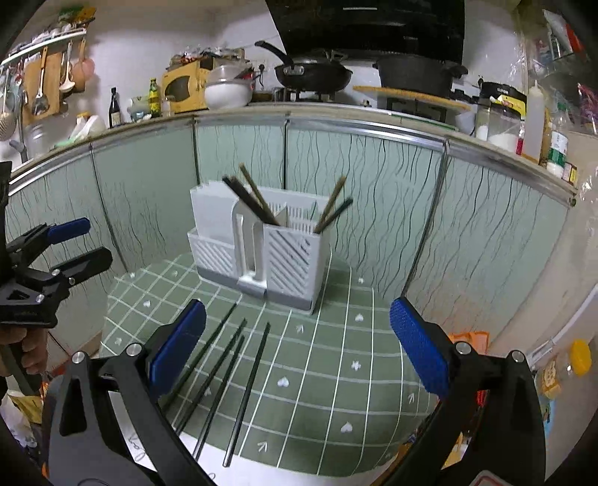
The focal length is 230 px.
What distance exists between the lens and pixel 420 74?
51.6 centimetres

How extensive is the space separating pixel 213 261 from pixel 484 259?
658 mm

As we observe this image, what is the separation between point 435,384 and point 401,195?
21.78 inches

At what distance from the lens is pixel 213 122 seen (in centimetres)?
73.9

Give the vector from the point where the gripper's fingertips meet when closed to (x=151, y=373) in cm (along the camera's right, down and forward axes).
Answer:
(-5.2, 1.1, -7.1)

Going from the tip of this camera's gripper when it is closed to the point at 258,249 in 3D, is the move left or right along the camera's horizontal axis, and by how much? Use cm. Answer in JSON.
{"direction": "left", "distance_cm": 5.9}

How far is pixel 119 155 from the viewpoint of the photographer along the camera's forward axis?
56.4 centimetres

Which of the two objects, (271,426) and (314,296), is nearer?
(271,426)

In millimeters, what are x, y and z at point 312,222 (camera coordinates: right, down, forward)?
(26, -26, 373)

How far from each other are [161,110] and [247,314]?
1.22 m

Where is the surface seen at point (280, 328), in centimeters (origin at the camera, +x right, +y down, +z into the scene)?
(-2.6, 14.4, 35.1)

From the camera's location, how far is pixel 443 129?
417 millimetres

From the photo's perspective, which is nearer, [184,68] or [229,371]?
[229,371]

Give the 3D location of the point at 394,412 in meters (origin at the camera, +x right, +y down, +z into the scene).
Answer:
(0.131, 0.234, 0.223)

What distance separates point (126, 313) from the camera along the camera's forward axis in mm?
333

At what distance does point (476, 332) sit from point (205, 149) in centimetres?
116.2

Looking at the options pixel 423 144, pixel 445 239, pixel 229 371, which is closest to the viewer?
pixel 229 371

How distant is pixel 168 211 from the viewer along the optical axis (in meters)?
0.83

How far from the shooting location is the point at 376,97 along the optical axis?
70.2 cm

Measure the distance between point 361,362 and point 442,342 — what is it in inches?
10.74

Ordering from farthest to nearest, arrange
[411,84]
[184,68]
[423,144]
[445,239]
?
[184,68] > [411,84] > [445,239] > [423,144]

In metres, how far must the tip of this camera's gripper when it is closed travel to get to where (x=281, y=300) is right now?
0.26

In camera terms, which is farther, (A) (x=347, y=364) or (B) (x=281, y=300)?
(B) (x=281, y=300)

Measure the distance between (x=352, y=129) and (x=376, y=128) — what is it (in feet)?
0.21

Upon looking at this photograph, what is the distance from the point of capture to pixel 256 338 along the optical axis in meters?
0.33

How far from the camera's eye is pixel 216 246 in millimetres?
366

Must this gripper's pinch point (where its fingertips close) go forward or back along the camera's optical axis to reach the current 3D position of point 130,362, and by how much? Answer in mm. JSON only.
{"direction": "back", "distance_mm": 72}
